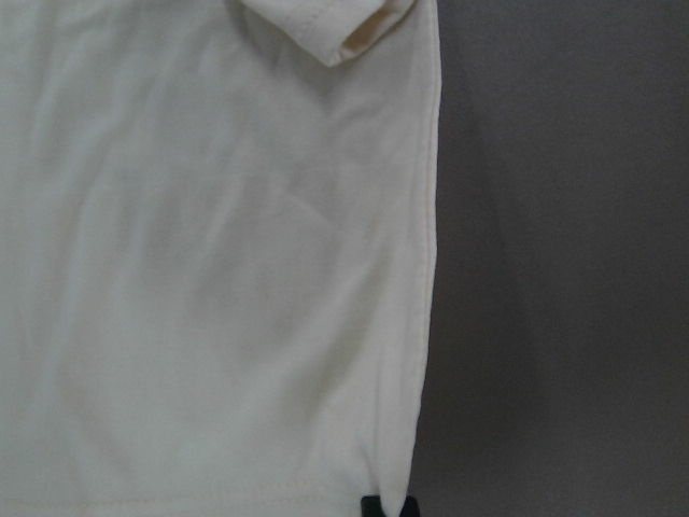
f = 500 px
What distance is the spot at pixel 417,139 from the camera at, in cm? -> That's 17.9 centimetres.
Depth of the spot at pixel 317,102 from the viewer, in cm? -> Approximately 18.3 centimetres.
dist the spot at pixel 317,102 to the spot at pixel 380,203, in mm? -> Estimated: 44 millimetres.
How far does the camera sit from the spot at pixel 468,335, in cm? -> The spot at pixel 468,335 sits about 18.1 centimetres away.
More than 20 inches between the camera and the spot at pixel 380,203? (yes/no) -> no
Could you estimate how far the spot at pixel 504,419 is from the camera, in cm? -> I'd estimate 18.1 centimetres.
